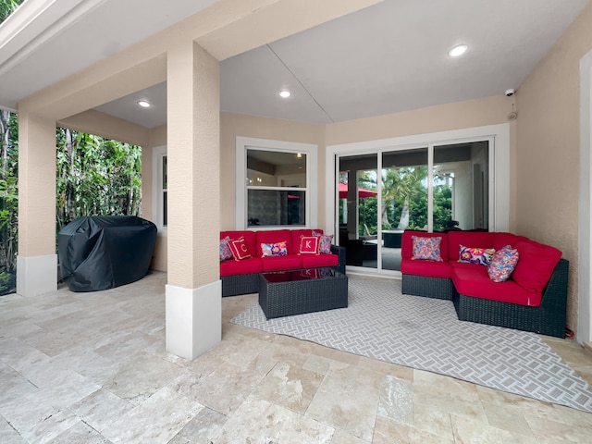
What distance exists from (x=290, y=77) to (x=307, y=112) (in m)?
1.11

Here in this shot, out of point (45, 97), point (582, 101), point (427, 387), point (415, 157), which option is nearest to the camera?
point (427, 387)

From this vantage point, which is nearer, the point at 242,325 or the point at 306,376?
the point at 306,376

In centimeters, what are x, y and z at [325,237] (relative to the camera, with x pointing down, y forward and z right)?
(26, 402, 50)

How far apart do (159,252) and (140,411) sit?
148 inches

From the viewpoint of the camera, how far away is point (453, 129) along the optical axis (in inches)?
147

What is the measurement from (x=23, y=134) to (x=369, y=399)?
506cm

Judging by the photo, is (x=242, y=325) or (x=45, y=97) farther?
(x=45, y=97)

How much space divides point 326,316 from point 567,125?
121 inches

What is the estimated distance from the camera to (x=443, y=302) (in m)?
3.04

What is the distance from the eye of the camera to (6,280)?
11.4 feet

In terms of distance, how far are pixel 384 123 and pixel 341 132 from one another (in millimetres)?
773

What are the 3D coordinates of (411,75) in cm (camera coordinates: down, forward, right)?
(-185, 294, 145)

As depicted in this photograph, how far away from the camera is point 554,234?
2.49m

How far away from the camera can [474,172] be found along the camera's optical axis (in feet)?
12.5

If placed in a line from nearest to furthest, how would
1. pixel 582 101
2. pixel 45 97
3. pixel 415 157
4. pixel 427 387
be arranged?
pixel 427 387 < pixel 582 101 < pixel 45 97 < pixel 415 157

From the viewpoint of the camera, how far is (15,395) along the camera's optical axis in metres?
1.48

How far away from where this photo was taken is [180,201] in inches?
73.0

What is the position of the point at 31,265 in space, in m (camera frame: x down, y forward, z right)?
(0.59, 3.21, -3.64)

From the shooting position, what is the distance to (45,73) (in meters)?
2.59

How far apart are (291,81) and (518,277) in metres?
3.43

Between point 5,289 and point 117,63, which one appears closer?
point 117,63

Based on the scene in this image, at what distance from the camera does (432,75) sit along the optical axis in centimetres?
294
